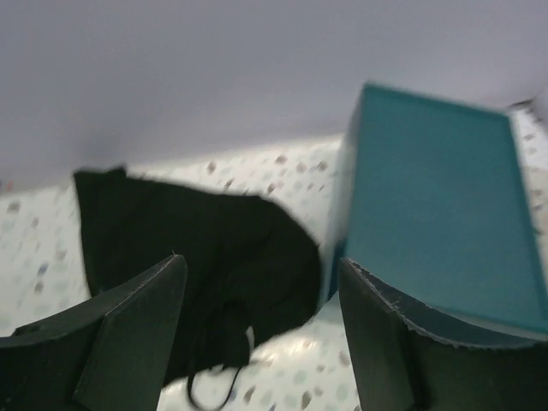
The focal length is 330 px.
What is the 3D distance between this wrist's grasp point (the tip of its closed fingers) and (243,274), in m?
0.289

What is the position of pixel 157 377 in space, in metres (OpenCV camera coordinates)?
(-0.042, 0.058, 0.114)

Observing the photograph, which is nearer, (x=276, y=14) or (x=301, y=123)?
(x=276, y=14)

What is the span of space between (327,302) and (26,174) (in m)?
0.523

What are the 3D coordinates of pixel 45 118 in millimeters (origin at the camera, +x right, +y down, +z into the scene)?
(-332, -127, 469)

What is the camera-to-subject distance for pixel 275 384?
1.428 feet

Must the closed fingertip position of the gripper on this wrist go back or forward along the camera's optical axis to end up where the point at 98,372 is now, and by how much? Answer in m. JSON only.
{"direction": "back", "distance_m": 0.073}

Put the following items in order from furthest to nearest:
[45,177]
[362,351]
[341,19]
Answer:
[45,177]
[341,19]
[362,351]

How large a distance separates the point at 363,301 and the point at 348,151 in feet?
1.425

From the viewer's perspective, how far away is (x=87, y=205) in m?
0.513

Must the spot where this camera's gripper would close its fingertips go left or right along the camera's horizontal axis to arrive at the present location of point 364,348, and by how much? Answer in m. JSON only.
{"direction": "right", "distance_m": 0.035}

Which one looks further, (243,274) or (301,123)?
(301,123)

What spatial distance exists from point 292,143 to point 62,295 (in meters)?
0.451

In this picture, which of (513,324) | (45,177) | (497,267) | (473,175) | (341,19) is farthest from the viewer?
(45,177)

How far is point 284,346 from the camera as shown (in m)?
0.460

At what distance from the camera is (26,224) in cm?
51.3

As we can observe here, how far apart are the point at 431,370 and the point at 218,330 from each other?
0.389m

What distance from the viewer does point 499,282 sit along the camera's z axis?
14.24 inches

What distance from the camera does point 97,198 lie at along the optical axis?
0.517m

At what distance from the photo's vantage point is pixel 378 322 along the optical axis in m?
0.092

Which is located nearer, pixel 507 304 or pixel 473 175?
pixel 507 304

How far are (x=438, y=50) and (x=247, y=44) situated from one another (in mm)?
348

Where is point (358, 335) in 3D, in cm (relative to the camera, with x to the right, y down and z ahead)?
(2.7, 4.3, 11.3)

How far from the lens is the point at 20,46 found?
0.382 meters

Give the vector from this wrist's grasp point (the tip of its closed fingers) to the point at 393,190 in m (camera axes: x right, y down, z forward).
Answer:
(0.148, -0.046, 0.261)

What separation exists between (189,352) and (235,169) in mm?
310

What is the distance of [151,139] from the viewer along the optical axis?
56.2 centimetres
